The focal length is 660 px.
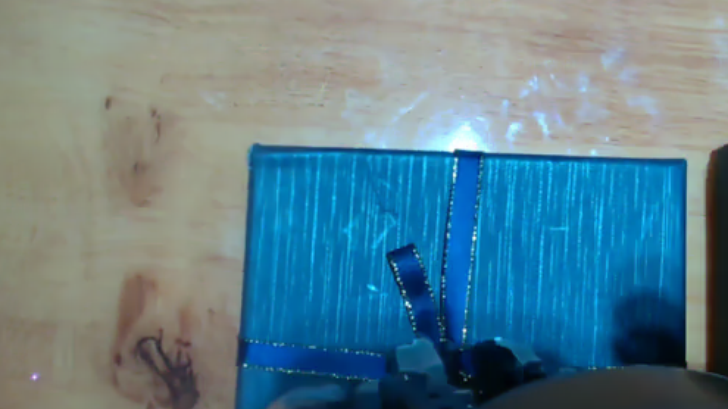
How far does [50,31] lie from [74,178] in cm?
6.5

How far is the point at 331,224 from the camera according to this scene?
0.805ft

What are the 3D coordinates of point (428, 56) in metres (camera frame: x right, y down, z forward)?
(0.027, -0.063, 0.284)

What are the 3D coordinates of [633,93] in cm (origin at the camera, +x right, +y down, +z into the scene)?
(11.2, -4.6, 28.2)

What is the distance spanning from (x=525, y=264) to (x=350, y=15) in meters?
0.128

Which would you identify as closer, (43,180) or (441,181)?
(441,181)

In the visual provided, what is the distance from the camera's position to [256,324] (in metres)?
0.243

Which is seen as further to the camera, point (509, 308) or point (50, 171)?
point (50, 171)

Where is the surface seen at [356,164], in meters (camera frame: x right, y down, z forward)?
(-0.003, -0.015, 0.247)

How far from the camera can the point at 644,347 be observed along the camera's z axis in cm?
24.2

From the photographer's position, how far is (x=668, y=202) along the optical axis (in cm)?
24.6

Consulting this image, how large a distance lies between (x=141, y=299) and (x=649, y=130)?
22.2cm

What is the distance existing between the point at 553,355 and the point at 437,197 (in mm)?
70

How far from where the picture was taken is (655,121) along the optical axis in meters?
0.281

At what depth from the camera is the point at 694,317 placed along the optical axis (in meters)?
0.263

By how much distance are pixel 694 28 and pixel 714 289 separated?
0.355ft

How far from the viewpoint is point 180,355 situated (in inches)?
10.72

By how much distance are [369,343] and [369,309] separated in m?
0.012

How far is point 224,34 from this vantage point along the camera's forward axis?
0.285 meters

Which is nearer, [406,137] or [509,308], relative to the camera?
[509,308]

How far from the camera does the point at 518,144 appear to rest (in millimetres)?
280
